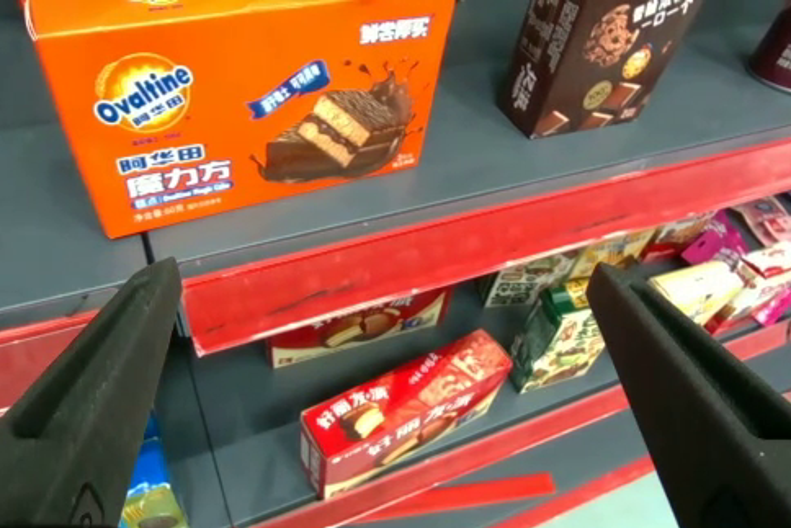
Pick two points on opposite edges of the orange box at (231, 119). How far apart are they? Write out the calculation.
True size ≈ 17.0 cm
Edge pixels: (59, 119), (429, 119)
Size in pixels = 429 − 59 = 370 px
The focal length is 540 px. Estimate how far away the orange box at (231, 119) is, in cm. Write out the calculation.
Depth = focal length × true size ÷ size in pixels = 540 × 17.0 ÷ 370 = 24.8 cm
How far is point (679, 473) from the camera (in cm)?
8.9
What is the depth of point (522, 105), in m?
0.33
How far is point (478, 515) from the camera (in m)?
0.94
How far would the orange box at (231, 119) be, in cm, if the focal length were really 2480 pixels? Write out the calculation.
Depth = focal length × true size ÷ size in pixels = 2480 × 17.0 ÷ 370 = 113.9 cm
